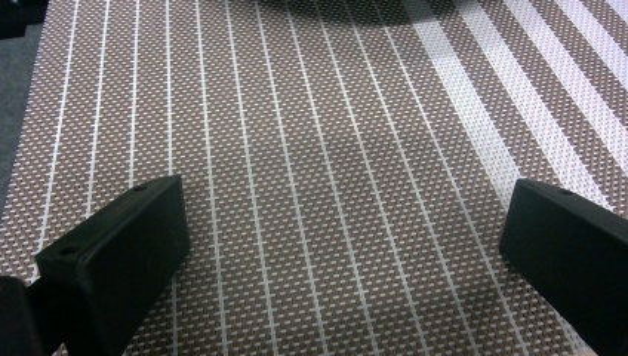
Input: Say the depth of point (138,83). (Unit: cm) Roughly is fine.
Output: 12 cm
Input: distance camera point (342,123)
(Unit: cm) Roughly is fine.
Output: 11 cm
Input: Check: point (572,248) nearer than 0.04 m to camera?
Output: no
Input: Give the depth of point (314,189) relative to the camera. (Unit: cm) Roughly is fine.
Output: 10 cm
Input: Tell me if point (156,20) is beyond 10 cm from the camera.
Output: yes
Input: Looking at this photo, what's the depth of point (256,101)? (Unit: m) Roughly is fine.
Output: 0.12 m
